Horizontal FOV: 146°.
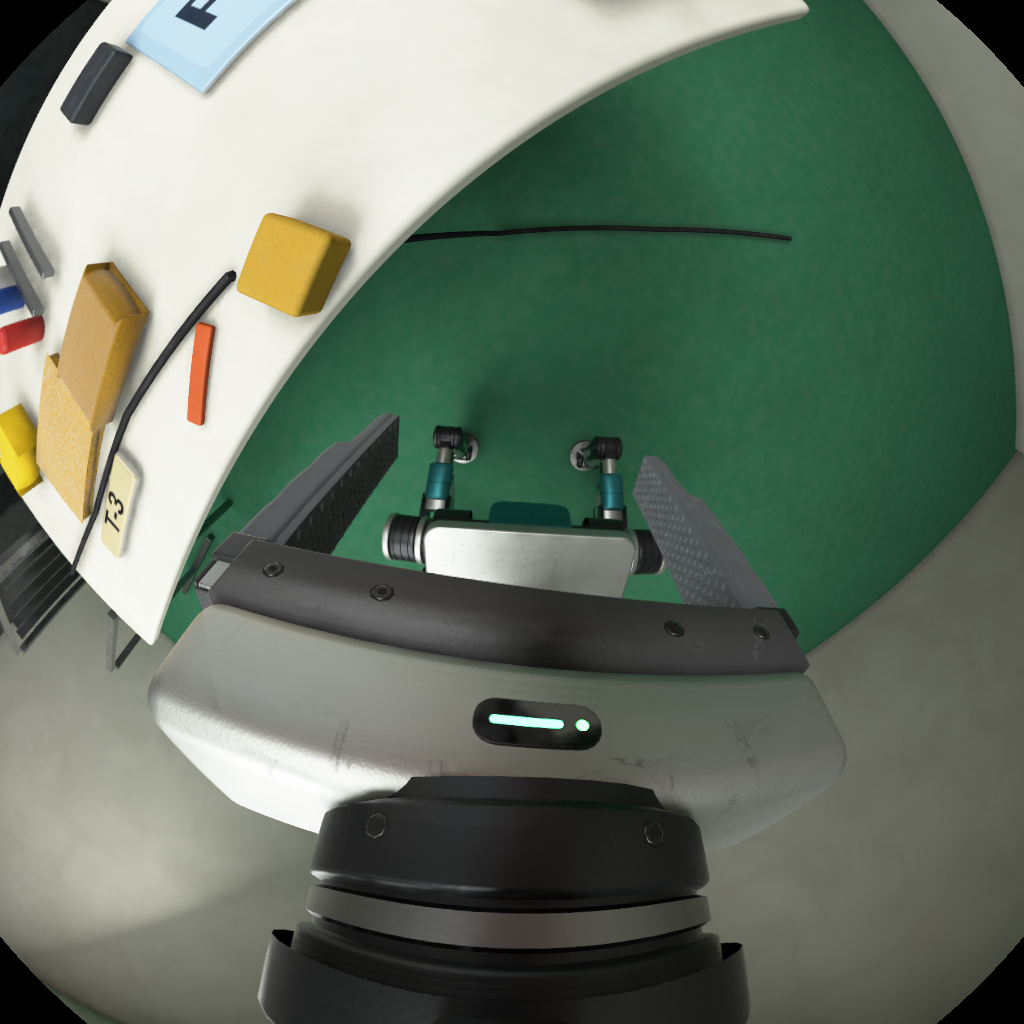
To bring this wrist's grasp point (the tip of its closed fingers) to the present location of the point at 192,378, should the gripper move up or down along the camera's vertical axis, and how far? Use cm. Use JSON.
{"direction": "up", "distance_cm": 14.3}

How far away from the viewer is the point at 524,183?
0.830 m

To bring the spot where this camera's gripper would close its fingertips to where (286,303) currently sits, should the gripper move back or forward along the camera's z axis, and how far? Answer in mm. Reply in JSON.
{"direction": "forward", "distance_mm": 102}

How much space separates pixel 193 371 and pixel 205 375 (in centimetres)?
2.2

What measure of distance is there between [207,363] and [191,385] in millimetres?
43

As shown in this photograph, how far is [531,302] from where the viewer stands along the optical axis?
1007 mm

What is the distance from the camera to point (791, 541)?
1391 millimetres

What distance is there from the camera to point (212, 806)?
144.4 cm

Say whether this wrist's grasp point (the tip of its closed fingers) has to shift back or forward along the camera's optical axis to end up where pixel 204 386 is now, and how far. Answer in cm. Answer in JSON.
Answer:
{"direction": "forward", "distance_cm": 18.7}

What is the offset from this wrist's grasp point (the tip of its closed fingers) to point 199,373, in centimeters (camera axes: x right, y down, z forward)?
(-40.4, -14.7, 17.6)

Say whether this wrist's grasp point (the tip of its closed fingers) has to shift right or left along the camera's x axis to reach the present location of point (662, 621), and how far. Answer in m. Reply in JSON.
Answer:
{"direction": "right", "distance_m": 0.027}

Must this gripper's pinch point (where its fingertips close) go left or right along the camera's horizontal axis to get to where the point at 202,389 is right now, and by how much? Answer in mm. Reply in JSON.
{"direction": "left", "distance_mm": 405}

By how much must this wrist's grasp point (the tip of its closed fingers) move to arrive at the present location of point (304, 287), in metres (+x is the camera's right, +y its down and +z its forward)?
(-0.201, -0.182, 0.097)

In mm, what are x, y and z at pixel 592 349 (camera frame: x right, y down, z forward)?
(231, -466, 1070)

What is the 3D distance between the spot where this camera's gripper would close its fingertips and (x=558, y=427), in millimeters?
1022

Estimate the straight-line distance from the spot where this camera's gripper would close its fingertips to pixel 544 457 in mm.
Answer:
1052

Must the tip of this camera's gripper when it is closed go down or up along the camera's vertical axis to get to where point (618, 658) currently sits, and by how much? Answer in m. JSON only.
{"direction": "down", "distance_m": 0.056}

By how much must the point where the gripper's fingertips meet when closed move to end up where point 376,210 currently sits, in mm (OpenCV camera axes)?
(-143, -279, 107)

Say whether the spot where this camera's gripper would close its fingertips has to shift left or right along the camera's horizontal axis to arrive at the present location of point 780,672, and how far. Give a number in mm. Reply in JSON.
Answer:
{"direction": "right", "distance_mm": 54}

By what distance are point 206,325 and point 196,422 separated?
134 mm
